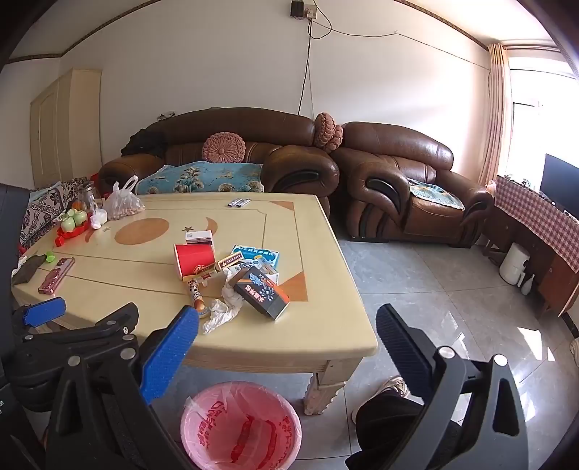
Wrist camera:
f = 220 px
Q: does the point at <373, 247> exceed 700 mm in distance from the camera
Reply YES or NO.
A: YES
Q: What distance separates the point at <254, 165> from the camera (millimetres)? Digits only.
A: 1628
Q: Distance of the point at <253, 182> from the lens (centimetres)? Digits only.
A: 134.2
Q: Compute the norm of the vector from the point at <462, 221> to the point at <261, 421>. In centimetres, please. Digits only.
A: 197.8
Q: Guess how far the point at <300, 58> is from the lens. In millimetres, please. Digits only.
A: 1594
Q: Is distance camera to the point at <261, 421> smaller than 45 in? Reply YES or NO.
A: YES
